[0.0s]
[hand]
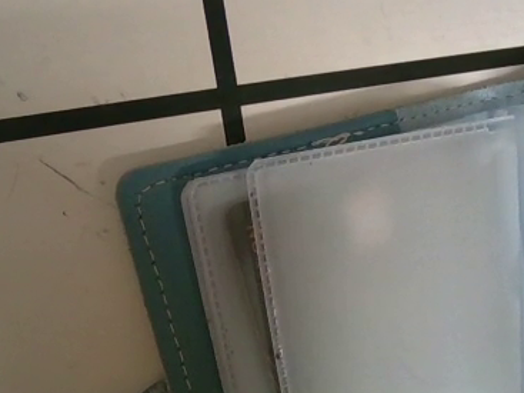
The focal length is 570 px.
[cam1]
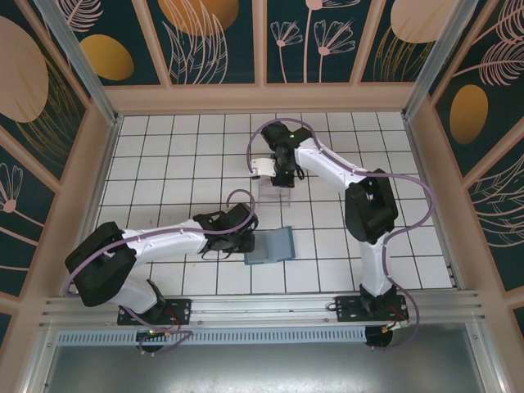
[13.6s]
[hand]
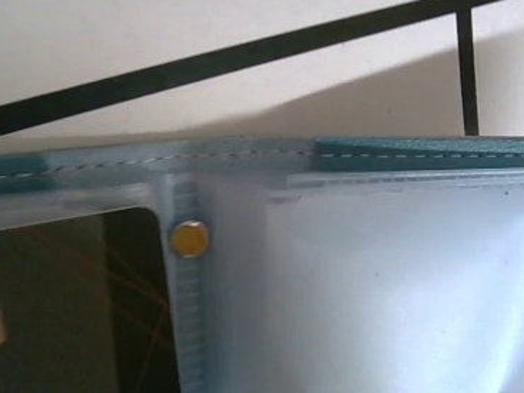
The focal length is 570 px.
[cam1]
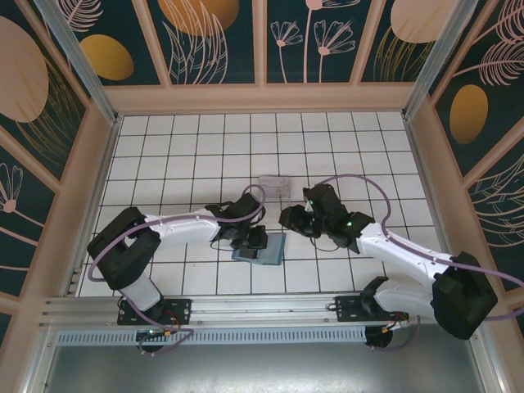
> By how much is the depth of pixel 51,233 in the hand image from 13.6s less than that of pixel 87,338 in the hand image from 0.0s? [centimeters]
3.0 centimetres
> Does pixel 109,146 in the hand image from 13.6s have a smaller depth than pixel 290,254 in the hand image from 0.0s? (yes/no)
Yes
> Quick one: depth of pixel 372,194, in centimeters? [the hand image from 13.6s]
9.6 centimetres
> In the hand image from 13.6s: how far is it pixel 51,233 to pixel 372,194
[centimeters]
5.1 centimetres
